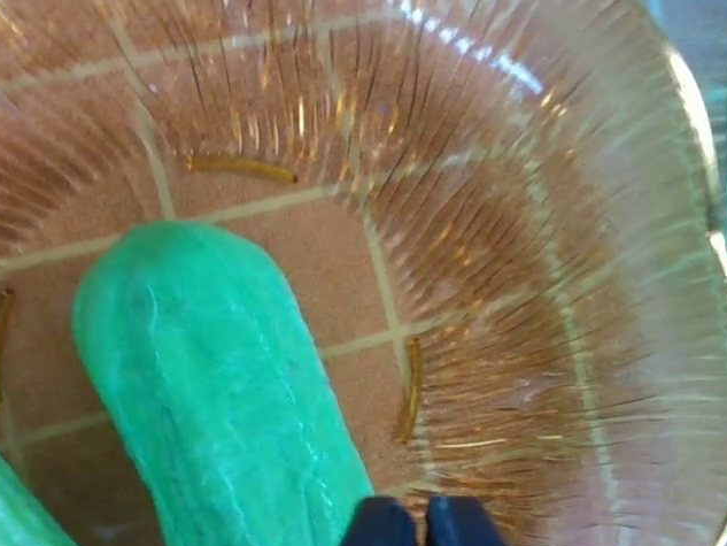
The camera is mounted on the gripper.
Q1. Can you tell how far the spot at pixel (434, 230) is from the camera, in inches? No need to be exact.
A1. about 10 inches

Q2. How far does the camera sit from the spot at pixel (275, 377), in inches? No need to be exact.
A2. about 8 inches

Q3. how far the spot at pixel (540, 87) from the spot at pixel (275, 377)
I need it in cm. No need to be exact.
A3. about 10 centimetres

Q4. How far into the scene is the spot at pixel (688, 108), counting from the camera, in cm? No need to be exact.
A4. about 24 centimetres

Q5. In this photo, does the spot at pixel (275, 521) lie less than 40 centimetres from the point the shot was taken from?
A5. yes

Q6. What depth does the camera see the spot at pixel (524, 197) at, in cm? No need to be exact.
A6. about 26 centimetres

